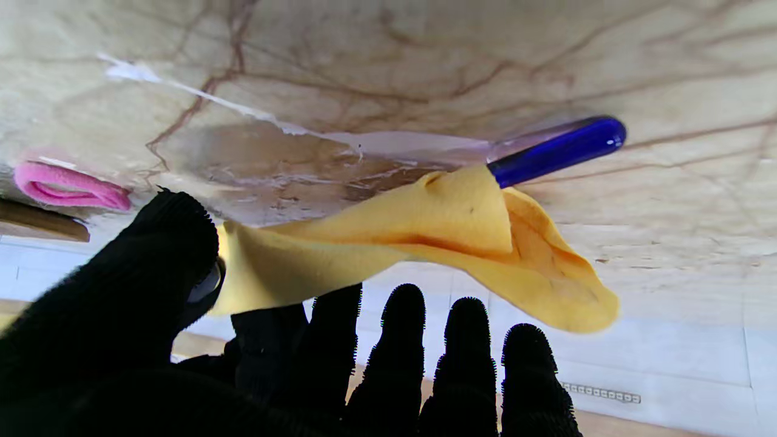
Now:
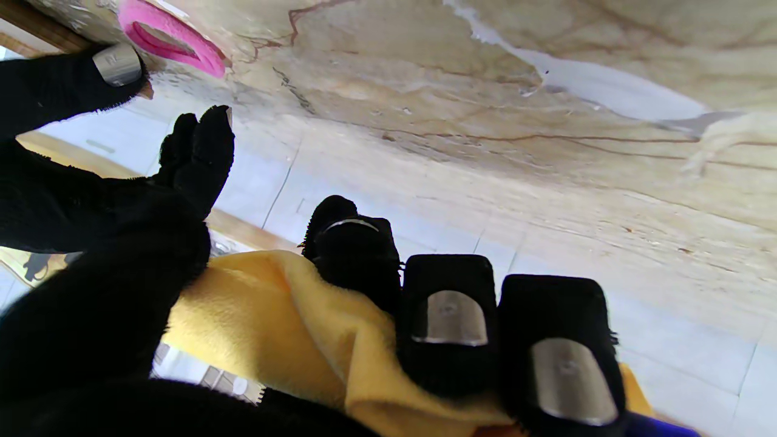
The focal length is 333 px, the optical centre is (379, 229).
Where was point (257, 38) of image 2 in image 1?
[140, 171]
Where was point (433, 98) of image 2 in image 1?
[303, 185]
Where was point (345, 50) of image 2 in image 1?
[208, 164]
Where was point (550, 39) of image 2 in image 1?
[338, 120]
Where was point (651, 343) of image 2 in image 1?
[648, 356]
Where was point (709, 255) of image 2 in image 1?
[623, 259]
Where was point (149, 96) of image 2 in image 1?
[86, 239]
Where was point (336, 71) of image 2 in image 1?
[216, 182]
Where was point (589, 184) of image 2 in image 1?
hidden
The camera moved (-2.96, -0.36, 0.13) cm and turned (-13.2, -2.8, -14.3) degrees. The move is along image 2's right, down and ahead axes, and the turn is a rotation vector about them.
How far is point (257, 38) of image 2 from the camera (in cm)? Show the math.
Same point in image 1: (140, 171)
Lens distortion: small
With the camera's turn undone = (140, 171) rotated by (13.2, 2.8, 14.3) degrees = (176, 31)
Shift in x = 176 − 257 = -81 px
Pixels from centre = 176 − 379 = -203 px
Depth = (focal length × move right − pixels from centre × move ahead) / shift = (333 × (-2.96) − (-203) × 0.13) / (-81) = (-985.68 − (-26.39)) / (-81) = -959.29 / (-81) = 11.8 cm
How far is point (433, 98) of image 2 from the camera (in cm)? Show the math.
Same point in image 1: (303, 185)
Lens distortion: small
With the camera's turn undone = (303, 185) rotated by (13.2, 2.8, 14.3) degrees = (339, 88)
Shift in x = 339 − 433 = -94 px
Pixels from centre = 339 − 379 = -40 px
Depth = (focal length × move right − pixels from centre × move ahead) / shift = (333 × (-2.96) − (-40) × 0.13) / (-94) = (-985.68 − (-5.2)) / (-94) = -980.48 / (-94) = 10.4 cm
